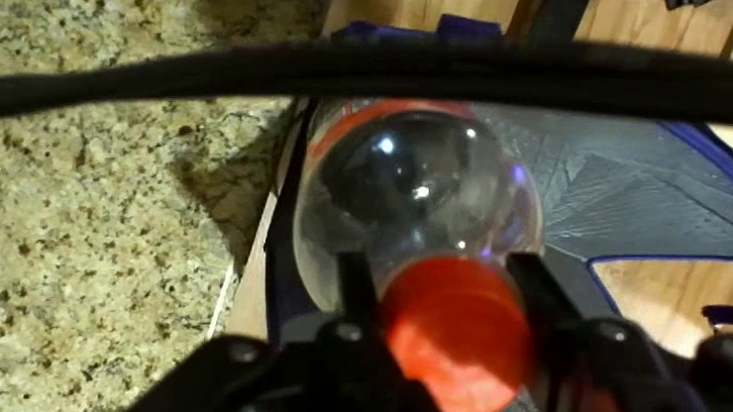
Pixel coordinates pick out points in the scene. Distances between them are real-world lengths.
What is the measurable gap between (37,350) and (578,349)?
0.540 meters

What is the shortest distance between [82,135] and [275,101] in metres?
0.151

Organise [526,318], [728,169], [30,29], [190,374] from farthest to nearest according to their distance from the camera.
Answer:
1. [30,29]
2. [728,169]
3. [526,318]
4. [190,374]

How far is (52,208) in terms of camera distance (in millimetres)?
550

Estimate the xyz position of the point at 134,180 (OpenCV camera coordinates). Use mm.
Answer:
(-182, -20, 557)

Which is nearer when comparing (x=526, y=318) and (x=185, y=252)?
(x=526, y=318)

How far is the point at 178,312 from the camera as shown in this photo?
58.2 centimetres

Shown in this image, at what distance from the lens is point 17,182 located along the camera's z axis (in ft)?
1.781

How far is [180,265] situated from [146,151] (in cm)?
9.6

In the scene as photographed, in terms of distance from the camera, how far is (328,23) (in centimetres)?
57.4

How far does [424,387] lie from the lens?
0.344ft

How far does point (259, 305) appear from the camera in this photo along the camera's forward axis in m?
0.595

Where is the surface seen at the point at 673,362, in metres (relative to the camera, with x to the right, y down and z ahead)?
(0.053, 0.028, 0.130)

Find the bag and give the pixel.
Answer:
(648, 182)

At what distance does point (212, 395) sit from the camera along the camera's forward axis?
10.7 cm

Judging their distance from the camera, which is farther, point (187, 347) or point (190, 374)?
point (187, 347)

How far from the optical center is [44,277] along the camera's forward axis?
21.97 inches

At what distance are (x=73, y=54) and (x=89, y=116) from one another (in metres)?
0.047
